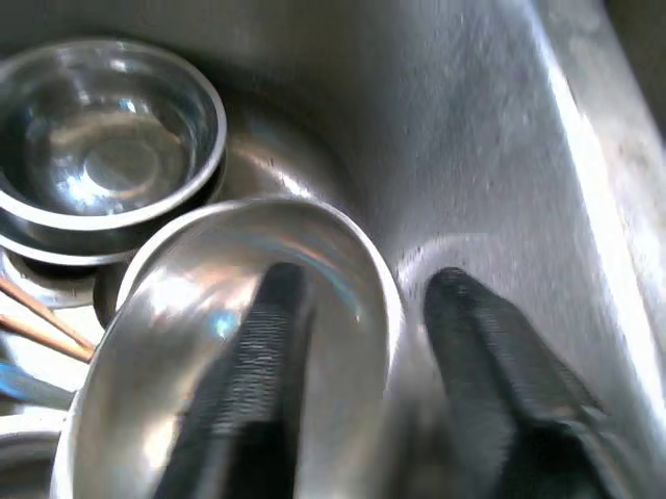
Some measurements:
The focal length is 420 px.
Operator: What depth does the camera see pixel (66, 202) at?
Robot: About 29.3 centimeters from the camera.
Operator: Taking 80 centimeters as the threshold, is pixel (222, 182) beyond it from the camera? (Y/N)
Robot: N
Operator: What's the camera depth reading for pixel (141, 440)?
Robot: Somewhere near 15.1 centimeters.
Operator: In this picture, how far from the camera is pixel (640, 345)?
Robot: Approximately 8.8 centimeters.
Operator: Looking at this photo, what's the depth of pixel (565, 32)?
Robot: It's 15.8 centimeters away.
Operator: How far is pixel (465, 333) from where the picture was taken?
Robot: 8.0 centimeters from the camera.
